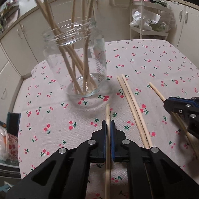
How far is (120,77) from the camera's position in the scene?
0.583 ft

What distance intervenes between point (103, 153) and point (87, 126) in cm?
6.8

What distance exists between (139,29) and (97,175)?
36.41 inches

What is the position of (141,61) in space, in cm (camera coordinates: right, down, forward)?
(9.9, -9.4, 20.0)

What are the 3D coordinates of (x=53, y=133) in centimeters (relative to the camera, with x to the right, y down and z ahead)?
(-7.5, 5.4, 13.1)

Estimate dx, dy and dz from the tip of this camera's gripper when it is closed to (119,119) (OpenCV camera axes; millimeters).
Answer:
(18, -6, 2)

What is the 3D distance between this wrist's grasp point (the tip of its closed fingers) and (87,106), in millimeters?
43

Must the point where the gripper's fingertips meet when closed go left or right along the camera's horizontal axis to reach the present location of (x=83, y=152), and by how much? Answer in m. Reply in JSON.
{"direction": "left", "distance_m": 0.023}

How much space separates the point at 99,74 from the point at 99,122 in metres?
0.07

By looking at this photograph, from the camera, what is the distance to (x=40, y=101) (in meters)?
0.17

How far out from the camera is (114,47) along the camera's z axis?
0.25m

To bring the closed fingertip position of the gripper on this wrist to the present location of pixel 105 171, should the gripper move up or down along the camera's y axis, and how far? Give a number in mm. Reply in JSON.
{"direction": "down", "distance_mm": 57}

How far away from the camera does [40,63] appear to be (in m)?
0.26

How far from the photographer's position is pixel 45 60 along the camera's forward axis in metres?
0.27

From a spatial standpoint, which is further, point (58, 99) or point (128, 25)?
point (128, 25)

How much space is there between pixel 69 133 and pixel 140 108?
11.4 cm

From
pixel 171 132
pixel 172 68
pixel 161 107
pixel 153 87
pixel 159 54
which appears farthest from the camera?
pixel 159 54

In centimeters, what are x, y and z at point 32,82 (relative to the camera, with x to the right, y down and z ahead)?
(-18.6, -4.5, 21.1)

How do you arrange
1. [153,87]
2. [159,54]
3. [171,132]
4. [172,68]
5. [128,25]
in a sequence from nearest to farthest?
[171,132] < [153,87] < [172,68] < [159,54] < [128,25]

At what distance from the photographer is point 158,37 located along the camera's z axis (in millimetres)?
680

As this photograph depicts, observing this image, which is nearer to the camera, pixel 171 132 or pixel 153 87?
pixel 171 132

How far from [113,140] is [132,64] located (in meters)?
0.18

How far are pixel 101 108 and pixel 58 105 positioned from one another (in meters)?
0.08

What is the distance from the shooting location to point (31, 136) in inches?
5.11

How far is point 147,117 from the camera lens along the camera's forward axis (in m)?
0.13

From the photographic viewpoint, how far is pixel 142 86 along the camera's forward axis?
0.521 feet

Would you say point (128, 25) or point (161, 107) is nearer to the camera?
point (161, 107)
